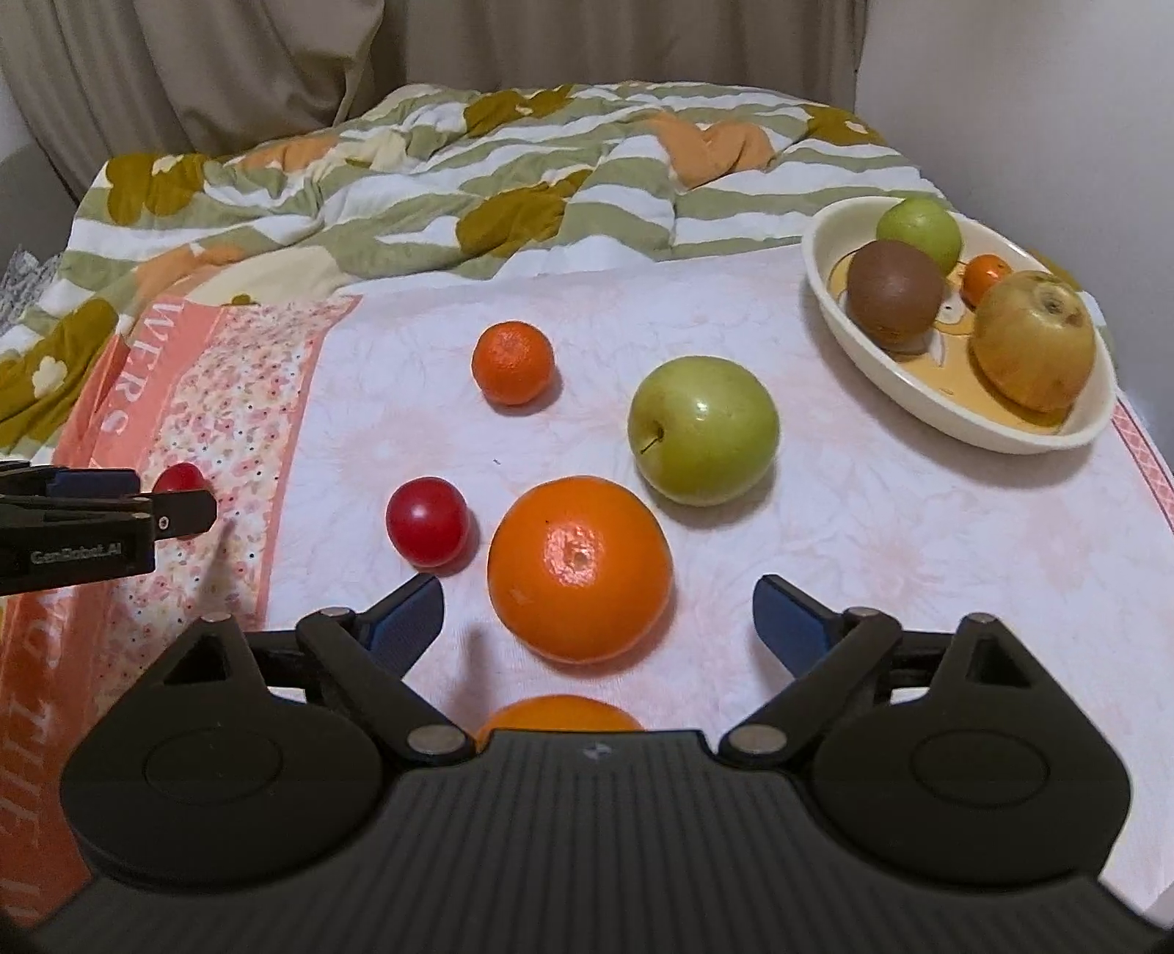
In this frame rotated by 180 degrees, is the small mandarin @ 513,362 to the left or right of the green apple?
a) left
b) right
b)
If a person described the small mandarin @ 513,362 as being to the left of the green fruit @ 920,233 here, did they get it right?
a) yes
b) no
a)
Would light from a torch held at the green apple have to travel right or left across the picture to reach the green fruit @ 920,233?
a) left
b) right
b)
